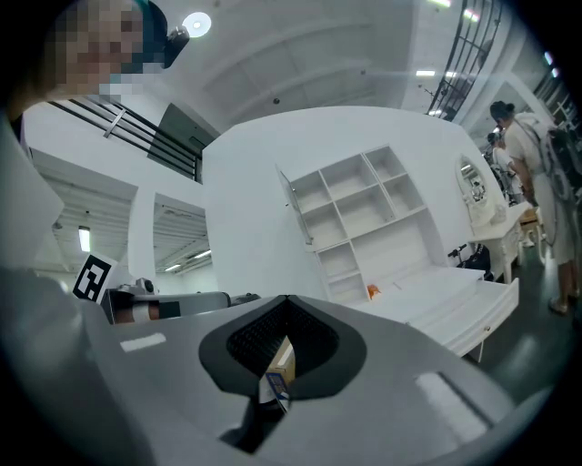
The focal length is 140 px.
larger camera distance pixel [196, 157] or pixel [240, 118] = Pixel [240, 118]
camera-to-pixel [401, 268] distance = 1.0 m
distance camera to pixel [235, 293] = 1.5 m
